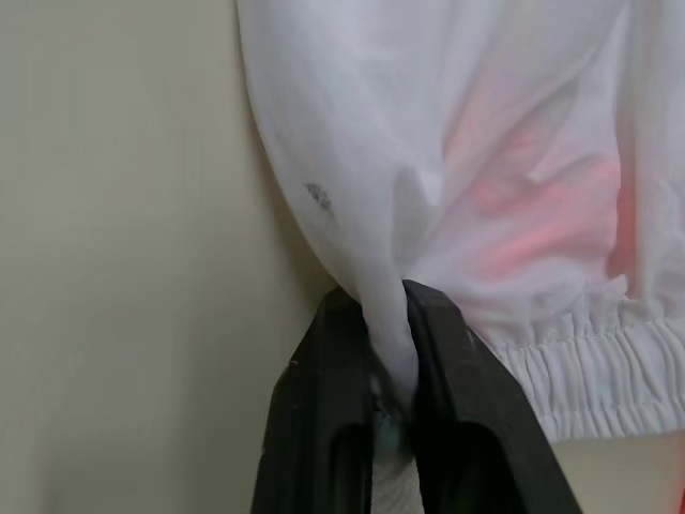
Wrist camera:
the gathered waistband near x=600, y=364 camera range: 3.6 inches.
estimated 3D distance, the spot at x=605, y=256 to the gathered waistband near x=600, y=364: 1.0 inches.
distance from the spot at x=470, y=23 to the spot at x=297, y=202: 2.2 inches.
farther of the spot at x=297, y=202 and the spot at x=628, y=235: The spot at x=628, y=235.
